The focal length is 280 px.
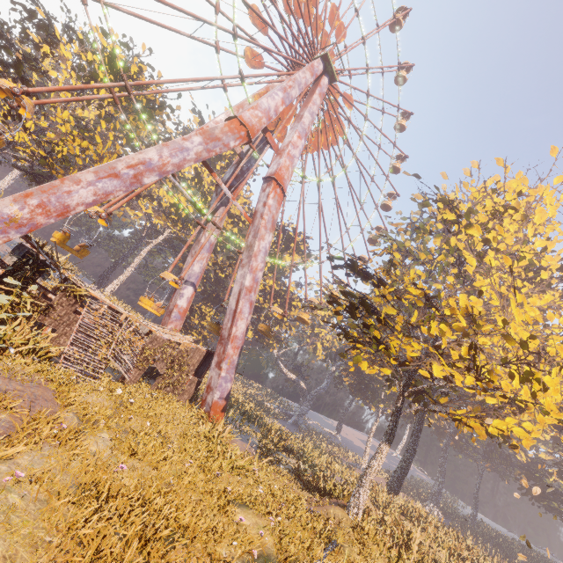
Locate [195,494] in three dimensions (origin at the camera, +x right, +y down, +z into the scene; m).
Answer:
(-2.74, 6.83, 9.01)

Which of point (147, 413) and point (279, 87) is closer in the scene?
point (147, 413)

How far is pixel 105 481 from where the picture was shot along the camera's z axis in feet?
22.3

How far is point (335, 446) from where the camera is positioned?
2157 inches

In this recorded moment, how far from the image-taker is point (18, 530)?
439 cm

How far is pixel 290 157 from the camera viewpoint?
2003cm

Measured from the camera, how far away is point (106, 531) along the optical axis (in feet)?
17.9

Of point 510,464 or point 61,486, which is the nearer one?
point 61,486

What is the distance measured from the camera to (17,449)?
19.7 ft

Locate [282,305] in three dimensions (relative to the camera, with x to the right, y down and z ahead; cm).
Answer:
(22, 395, 4591)

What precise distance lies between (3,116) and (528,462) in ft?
238

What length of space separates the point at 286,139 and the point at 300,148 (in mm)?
1216

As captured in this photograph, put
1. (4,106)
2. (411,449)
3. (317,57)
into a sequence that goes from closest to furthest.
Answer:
(4,106) → (317,57) → (411,449)

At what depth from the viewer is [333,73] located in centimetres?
2284

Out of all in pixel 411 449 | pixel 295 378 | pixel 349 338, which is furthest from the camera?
pixel 295 378

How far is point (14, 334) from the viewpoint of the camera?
9547 mm

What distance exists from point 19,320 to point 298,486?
15.5 metres

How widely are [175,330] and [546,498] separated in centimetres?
4960

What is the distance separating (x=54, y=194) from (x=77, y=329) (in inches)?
258

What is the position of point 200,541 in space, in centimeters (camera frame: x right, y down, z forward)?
(-203, 647, 701)

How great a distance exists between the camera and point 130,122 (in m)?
25.0

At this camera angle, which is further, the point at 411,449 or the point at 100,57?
the point at 411,449

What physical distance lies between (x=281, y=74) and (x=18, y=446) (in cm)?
2486
